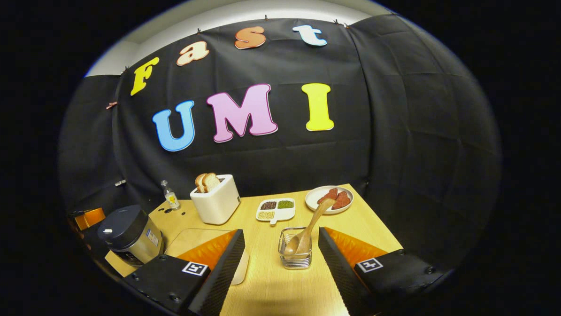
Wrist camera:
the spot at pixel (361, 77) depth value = 78.8 cm
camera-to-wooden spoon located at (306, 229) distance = 31.4 cm
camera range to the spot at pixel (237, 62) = 68.3 cm
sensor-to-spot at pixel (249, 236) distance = 45.7 cm
